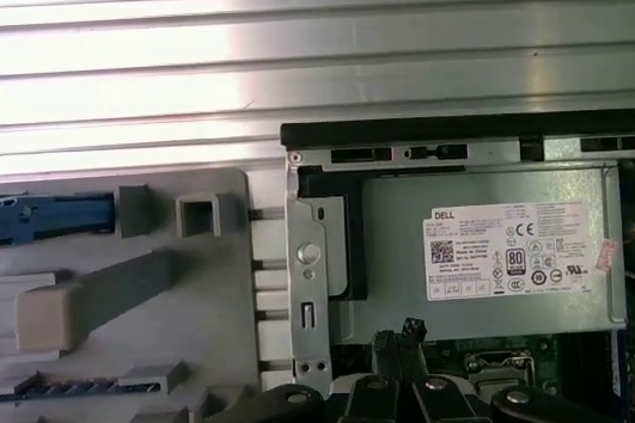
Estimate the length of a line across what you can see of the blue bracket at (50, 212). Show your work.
True size ≈ 2.3 cm
Edges: (50, 196), (50, 237)
Size in the image = 237 - 196 = 41 px
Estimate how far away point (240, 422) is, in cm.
9.4
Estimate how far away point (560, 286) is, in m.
0.218
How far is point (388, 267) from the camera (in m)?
0.217
